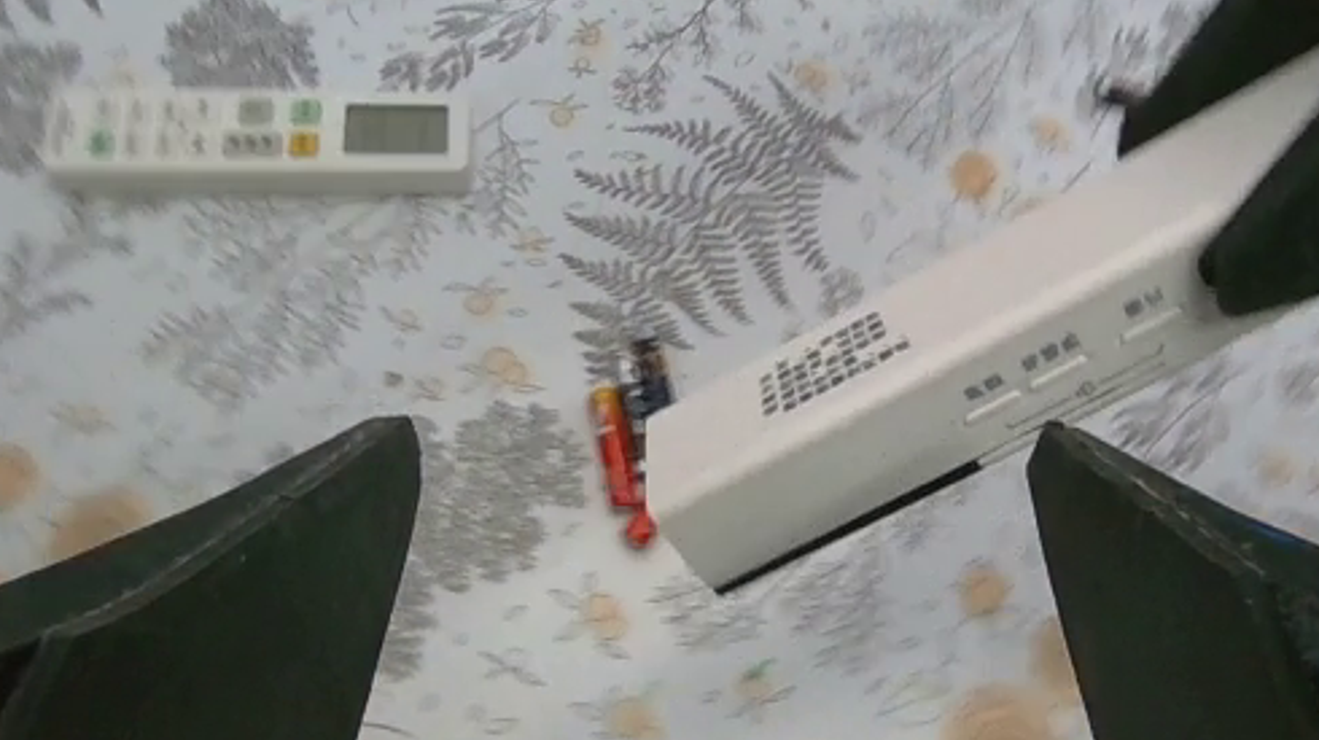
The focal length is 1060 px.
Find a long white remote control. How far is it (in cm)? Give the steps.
Position in the image: (114, 138)
Endpoints: (44, 139), (469, 143)
Apparent size = √((469 - 44)² + (143 - 139)²) = 425 px
Real size ≈ 14.9 cm
Distance = focal length · real size / apparent size = 1060 · 14.9 / 425 = 37.2 cm
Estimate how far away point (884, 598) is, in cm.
37.1
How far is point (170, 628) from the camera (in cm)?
8.6
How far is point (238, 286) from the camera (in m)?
0.381
